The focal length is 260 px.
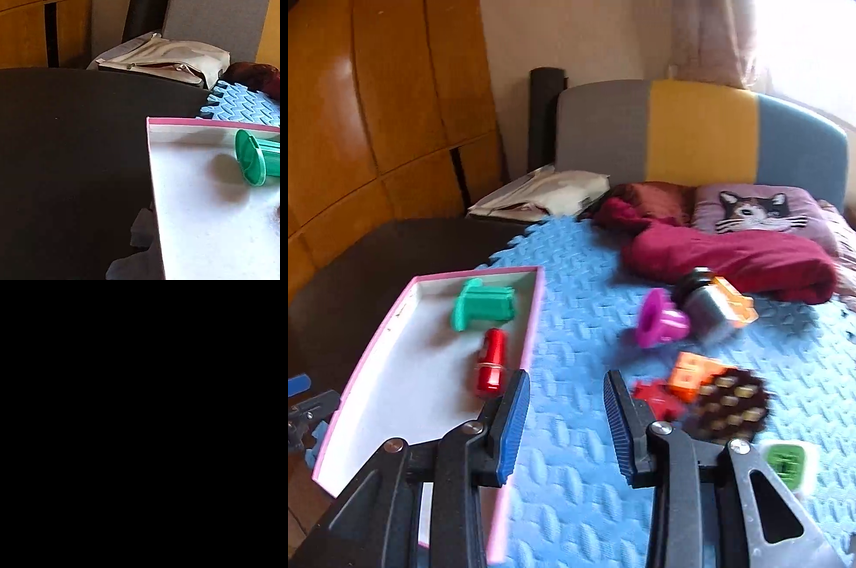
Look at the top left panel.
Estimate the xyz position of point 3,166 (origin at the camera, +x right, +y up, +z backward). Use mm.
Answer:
(-167, -22, -289)

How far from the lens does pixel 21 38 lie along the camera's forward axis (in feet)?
3.102

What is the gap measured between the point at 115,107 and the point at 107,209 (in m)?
0.208

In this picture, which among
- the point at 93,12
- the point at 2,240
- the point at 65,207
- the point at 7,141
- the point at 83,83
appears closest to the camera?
the point at 2,240

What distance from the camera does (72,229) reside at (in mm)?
210

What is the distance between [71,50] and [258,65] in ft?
3.072

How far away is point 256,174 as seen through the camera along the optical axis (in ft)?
0.762

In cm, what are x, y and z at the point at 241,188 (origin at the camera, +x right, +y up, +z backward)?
(10.0, -4.4, -24.2)

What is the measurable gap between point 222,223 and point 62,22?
1.221m

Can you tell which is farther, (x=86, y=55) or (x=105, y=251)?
(x=86, y=55)

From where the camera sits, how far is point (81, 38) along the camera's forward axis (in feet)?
4.326

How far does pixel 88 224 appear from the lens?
215mm

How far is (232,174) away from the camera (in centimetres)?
25.8

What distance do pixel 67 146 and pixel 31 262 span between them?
16.0cm

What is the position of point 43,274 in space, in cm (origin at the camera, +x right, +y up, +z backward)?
(-7.8, -9.8, -17.3)

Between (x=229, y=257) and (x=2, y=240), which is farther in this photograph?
(x=2, y=240)

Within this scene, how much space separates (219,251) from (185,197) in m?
0.061

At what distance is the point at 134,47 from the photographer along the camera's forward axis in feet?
2.672

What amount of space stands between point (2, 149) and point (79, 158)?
0.121 meters

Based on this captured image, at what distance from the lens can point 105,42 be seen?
4.656 ft

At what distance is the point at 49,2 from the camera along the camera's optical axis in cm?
102.1

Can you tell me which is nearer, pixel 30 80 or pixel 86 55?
pixel 30 80

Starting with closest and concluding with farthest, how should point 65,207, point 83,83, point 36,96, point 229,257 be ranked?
point 229,257, point 65,207, point 36,96, point 83,83
